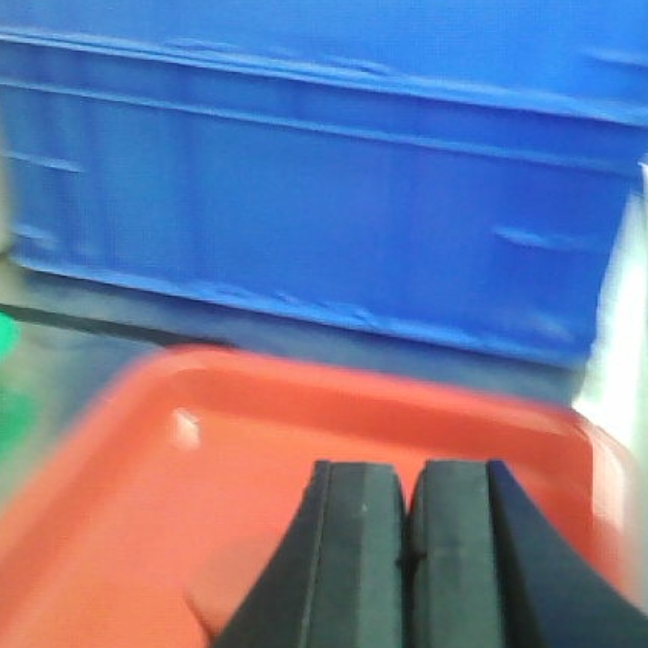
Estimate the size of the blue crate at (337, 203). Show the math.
Physical size ≈ 38.5 cm
Opposite edges: (10, 165), (614, 236)
Size in the image = √((614 - 10)² + (236 - 165)²) = 608 px
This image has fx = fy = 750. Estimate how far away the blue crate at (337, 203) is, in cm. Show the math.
Depth = focal length · physical size / size in the image = 750 · 38.5 / 608 = 47.5 cm
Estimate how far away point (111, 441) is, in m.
0.365
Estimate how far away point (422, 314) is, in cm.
48.4
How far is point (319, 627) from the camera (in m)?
0.078
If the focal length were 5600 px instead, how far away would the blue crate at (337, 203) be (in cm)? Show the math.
Depth = focal length · physical size / size in the image = 5600 · 38.5 / 608 = 354.6 cm
